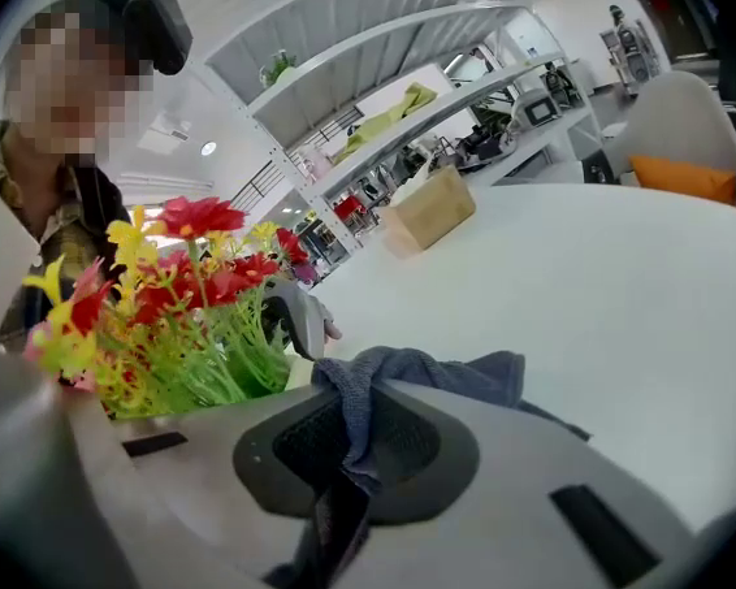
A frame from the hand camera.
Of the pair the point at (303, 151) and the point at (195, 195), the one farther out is the point at (195, 195).
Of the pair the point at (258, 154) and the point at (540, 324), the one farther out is the point at (258, 154).
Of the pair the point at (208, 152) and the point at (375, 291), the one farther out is the point at (208, 152).
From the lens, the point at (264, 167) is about 530 cm away.
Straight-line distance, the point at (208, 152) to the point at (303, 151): 718 cm.
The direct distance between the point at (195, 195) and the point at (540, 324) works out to 845 cm.
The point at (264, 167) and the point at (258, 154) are 51 cm apart.
